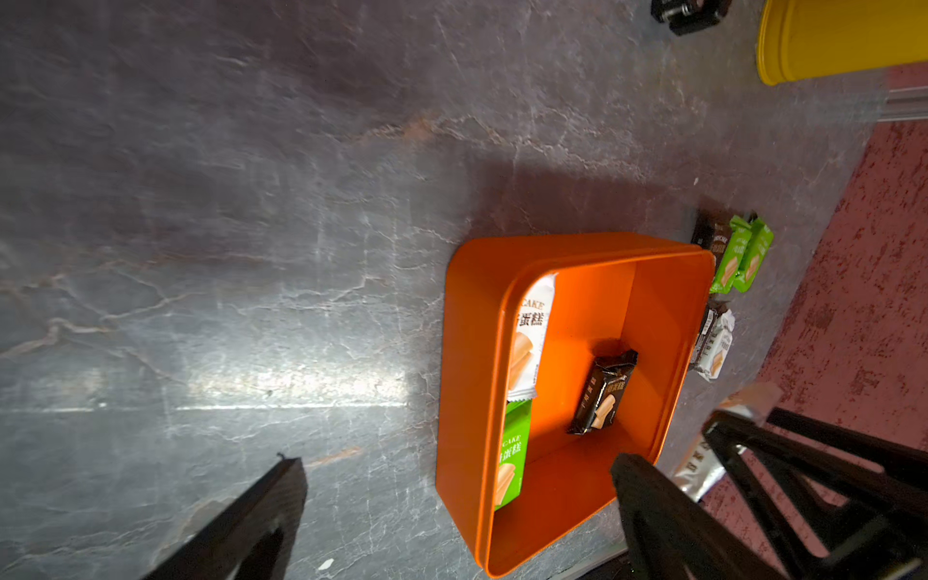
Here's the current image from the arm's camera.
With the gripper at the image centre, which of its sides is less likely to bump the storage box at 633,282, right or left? left
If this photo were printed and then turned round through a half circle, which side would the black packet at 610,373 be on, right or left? left
